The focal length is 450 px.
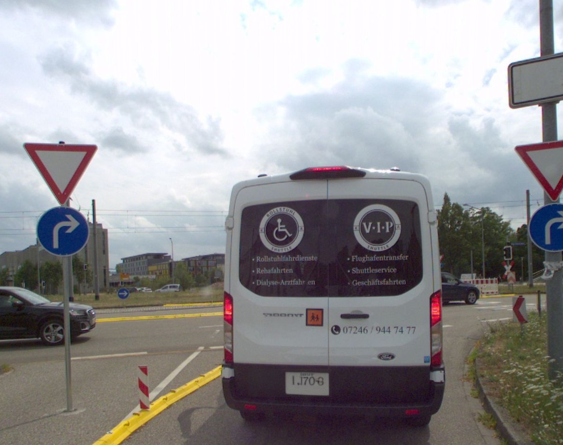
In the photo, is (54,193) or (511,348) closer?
(54,193)

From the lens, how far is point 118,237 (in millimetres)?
5763

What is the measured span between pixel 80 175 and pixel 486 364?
6256mm

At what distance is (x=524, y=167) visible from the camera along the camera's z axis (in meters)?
5.90

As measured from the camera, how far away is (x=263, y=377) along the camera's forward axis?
146 inches

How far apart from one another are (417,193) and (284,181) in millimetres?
1188

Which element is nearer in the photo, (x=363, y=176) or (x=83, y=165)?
(x=363, y=176)

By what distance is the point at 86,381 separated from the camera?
673 cm

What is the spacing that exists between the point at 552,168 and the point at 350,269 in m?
3.51

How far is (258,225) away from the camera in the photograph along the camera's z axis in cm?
426

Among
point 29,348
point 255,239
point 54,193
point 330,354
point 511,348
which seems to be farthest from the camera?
point 29,348

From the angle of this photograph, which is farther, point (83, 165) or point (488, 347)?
point (488, 347)

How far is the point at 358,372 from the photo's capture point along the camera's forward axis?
3.72 meters

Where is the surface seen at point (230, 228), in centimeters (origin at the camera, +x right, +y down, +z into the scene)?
(-47, 6, 421)

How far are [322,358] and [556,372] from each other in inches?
108

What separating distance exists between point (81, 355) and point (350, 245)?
7.81 metres

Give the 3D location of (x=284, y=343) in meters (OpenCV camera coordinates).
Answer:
(0.03, 1.04, 3.84)

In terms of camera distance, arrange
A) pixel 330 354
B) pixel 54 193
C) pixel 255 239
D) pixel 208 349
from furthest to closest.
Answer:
pixel 208 349 → pixel 54 193 → pixel 255 239 → pixel 330 354

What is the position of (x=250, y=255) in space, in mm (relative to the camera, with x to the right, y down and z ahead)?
(-280, 304, 4149)

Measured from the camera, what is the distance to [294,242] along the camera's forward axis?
4039 mm

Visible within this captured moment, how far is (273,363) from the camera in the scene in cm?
379

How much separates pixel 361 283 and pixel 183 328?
11070 mm

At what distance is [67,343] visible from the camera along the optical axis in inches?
449
